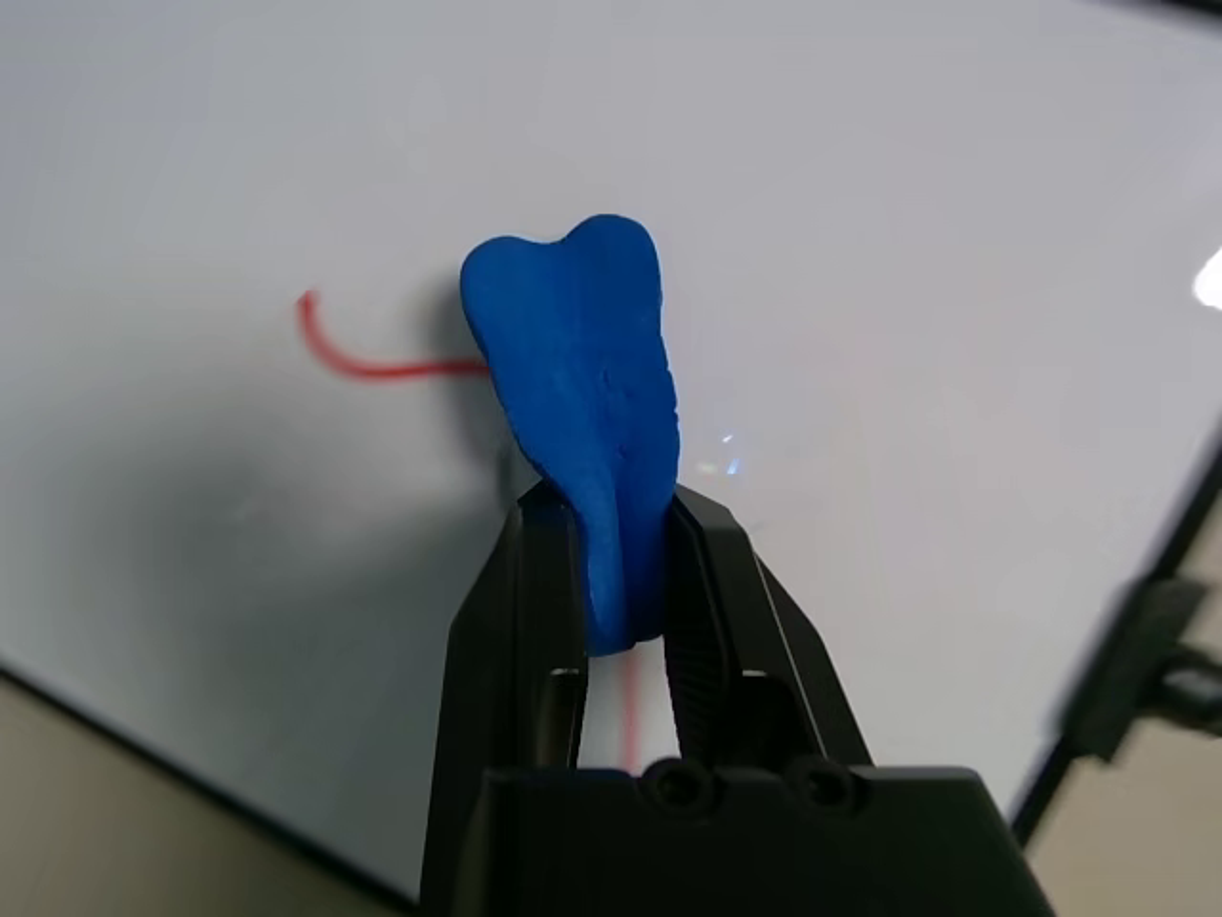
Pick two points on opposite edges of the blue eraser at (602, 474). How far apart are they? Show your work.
True size ≈ 6.5 cm
Edge pixels: (552, 241), (638, 640)
Size in pixels = √((638 − 552)² + (640 − 241)²) = 408 px
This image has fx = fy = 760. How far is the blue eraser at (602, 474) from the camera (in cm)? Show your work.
Distance from the camera = focal length × true size / size in pixels = 760 × 6.5 / 408 = 12.1 cm
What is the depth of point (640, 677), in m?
0.16
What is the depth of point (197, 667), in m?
0.18
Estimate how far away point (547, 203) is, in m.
0.15
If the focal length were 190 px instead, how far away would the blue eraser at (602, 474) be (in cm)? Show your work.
Distance from the camera = focal length × true size / size in pixels = 190 × 6.5 / 408 = 3.0 cm
